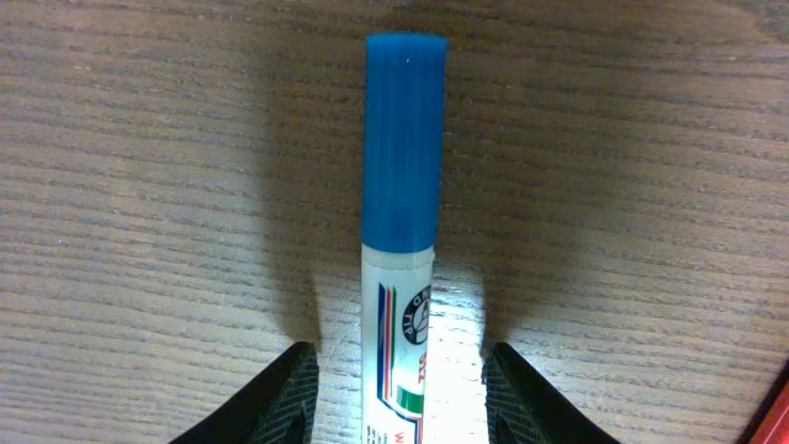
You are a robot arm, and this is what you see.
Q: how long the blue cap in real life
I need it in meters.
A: 0.038 meters
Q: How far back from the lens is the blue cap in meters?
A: 0.073 meters
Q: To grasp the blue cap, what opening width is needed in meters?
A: 0.014 meters
